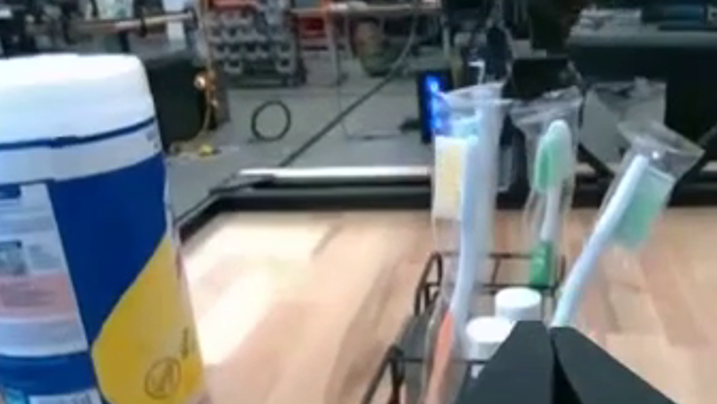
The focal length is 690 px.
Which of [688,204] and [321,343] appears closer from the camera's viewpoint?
[321,343]

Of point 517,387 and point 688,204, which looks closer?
point 517,387

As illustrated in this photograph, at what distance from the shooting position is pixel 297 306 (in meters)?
0.571

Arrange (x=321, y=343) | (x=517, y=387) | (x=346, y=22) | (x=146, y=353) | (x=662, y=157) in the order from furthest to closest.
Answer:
(x=346, y=22), (x=321, y=343), (x=146, y=353), (x=662, y=157), (x=517, y=387)

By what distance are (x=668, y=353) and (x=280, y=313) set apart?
0.980 ft

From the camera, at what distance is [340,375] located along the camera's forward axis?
468mm

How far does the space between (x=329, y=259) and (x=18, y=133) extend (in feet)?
1.116

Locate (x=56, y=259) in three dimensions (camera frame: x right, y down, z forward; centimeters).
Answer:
(-14.8, 3.0, 37.7)

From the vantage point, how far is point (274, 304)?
580 millimetres

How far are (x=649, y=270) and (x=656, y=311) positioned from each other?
73 millimetres

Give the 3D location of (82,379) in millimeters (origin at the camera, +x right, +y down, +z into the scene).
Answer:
(-145, 95, 396)

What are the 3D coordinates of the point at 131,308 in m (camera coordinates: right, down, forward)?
(-0.120, 0.059, 0.399)

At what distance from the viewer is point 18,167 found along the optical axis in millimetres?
361

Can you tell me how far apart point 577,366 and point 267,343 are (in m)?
0.455

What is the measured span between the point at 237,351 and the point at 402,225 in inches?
10.44

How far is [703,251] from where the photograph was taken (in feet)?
1.911

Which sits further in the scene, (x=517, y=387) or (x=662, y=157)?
(x=662, y=157)

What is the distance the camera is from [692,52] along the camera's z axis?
96.6cm

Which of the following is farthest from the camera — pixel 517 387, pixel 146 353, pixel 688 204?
pixel 688 204

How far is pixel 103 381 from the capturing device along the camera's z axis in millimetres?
398

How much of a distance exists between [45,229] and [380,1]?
14.250 feet

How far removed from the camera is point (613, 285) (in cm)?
54.0

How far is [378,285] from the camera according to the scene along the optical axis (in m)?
0.595
